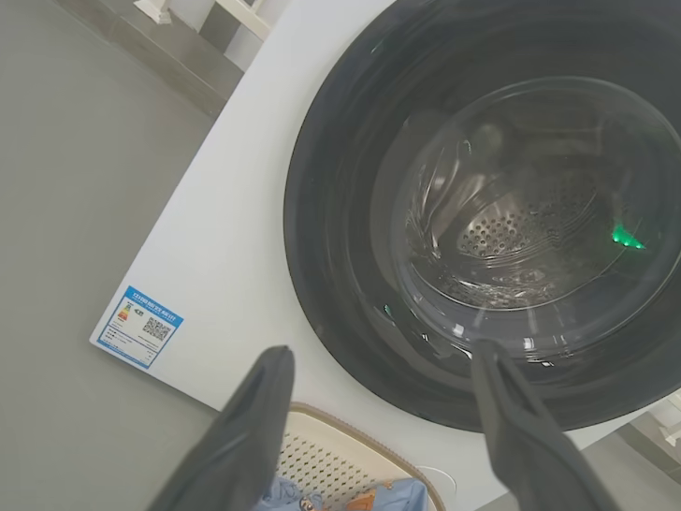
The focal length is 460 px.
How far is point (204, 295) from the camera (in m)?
0.506
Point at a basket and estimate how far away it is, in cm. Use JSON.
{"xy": [335, 462], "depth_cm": 61.4}
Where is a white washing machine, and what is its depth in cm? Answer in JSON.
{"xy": [539, 137], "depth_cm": 43.1}
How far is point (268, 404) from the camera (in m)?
0.086
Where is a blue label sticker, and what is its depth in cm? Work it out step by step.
Pixel: (139, 327)
Edge pixels: (112, 313), (164, 344)
Size in pixels = sqrt((164 - 112)^2 + (344 - 313)^2) = 61 px
Real size: about 6.7 cm
Distance = focal length * real size / size in pixels = 460 * 6.7 / 61 = 50.5 cm
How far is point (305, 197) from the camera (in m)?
0.408
